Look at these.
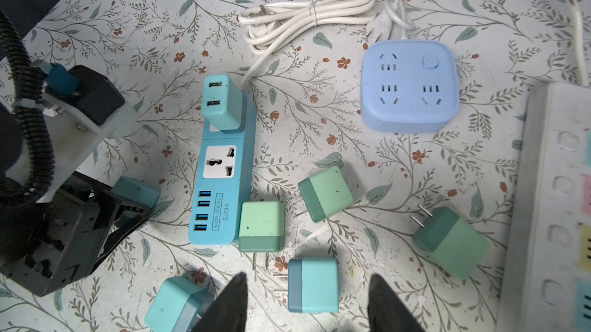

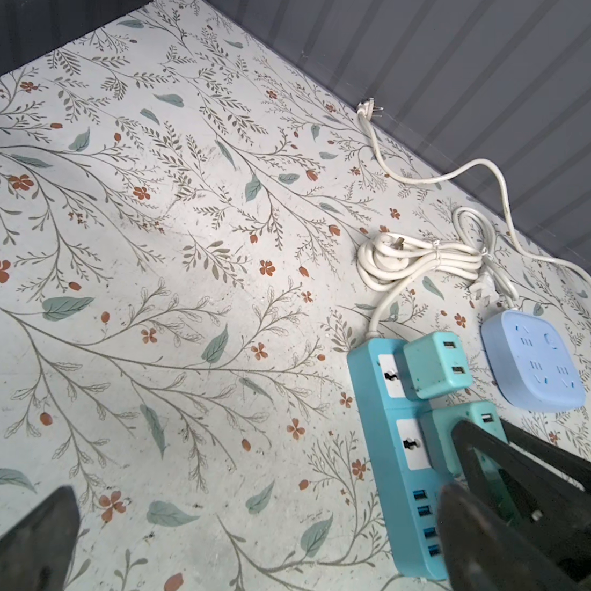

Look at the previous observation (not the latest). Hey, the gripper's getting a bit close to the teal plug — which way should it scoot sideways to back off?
Left
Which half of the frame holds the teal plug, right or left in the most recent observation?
Right
